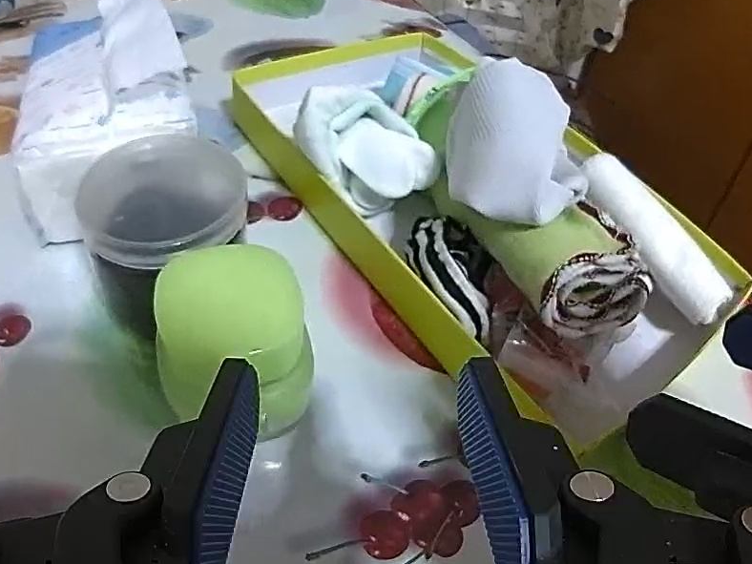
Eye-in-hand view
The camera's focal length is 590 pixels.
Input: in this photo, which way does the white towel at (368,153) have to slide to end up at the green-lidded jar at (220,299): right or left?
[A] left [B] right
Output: A
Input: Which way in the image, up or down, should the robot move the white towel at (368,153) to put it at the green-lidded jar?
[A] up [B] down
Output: B
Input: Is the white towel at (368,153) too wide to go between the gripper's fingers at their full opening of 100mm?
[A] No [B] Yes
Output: A
